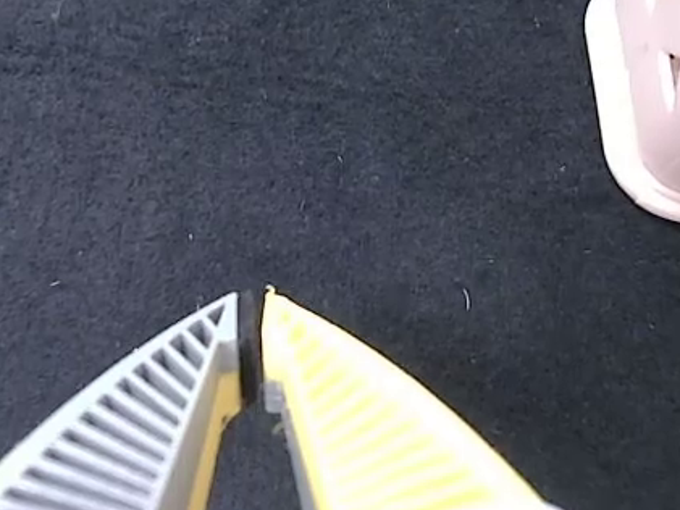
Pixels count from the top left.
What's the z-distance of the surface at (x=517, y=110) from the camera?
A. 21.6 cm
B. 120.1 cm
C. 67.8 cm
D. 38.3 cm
A.
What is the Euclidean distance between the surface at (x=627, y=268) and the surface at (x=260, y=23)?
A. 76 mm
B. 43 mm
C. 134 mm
C.
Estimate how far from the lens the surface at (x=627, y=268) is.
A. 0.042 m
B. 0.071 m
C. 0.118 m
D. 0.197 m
D.
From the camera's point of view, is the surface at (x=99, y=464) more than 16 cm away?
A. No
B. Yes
A.
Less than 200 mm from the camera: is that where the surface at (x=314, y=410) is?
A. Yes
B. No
A.
